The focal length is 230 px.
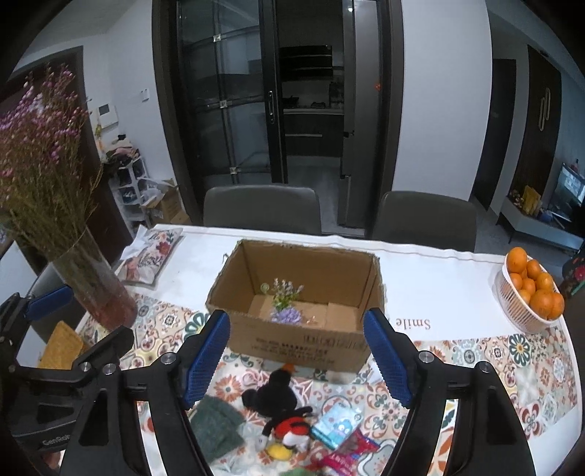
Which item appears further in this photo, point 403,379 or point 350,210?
point 350,210

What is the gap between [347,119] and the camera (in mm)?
1267

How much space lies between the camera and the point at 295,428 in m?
0.223

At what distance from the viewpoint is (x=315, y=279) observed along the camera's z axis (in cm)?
39.9

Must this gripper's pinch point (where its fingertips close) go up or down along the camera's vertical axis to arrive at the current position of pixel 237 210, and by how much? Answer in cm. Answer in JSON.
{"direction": "up", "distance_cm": 16.2}

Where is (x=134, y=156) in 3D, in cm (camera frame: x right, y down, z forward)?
(-125.5, -74.2, 130.7)

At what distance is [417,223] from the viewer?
23.44 inches

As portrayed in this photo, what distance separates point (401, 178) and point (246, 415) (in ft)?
4.528

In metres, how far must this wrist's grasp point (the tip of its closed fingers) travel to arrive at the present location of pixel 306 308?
0.317

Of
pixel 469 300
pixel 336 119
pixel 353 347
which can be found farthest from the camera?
pixel 336 119

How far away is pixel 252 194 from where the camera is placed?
2.098ft

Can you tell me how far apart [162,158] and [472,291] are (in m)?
1.942

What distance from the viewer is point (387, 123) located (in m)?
1.039

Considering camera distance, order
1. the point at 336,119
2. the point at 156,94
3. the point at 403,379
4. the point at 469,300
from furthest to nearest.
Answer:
the point at 336,119
the point at 156,94
the point at 469,300
the point at 403,379

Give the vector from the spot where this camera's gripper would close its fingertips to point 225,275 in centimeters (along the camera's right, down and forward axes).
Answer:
(-10.9, -0.2, 20.0)

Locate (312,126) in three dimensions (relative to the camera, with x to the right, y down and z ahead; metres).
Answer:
(0.225, -1.753, 2.806)

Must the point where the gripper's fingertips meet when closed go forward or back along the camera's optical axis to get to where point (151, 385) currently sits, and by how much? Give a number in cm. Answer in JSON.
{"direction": "back", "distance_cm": 7.1}

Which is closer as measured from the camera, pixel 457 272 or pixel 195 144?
pixel 457 272

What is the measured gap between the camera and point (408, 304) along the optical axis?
43.5 centimetres

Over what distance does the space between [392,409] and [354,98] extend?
5.026ft

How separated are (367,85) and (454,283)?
1.280 m

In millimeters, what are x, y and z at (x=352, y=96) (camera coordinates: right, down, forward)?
(358, -991, 1150)

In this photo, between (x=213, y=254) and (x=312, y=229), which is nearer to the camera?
(x=213, y=254)

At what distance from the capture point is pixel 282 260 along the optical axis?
0.386 metres

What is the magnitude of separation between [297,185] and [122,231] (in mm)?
1931

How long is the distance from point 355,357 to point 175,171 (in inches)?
68.17

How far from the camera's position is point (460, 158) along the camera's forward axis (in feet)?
3.350
